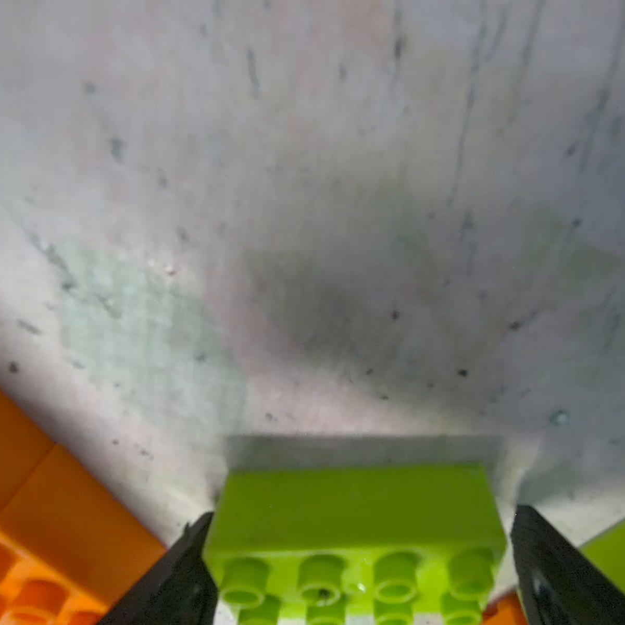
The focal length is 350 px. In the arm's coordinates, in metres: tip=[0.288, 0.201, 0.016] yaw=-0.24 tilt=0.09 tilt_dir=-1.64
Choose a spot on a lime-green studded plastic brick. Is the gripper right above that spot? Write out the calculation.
Lime-green studded plastic brick: pixel (383, 543)
Spot straight below the gripper: (361, 523)
Error right in the image ≈ 0.005 m
Error up in the image ≈ 0.018 m, ignoring height (the point only appears below the landing spot because of the viewpoint)
Image right, in the arm's axes = (cos(yaw), sin(yaw)) = (cos(-0.24), sin(-0.24)) = (0.971, -0.238)
Image up, in the arm's axes = (-sin(yaw), cos(yaw)) = (0.238, 0.971)
Move = error right * image right + error up * image up = 0.005 * (0.971, -0.238) + 0.018 * (0.238, 0.971) = (0.009, 0.016) m
Goal = tip + move = (0.288, 0.201) + (0.009, 0.016) = (0.297, 0.217) m
Length of the move = sqrt(0.009^2 + 0.016^2) = 0.018 m
Lined up (within 0.02 m)? 0.018 < 0.02, so yes
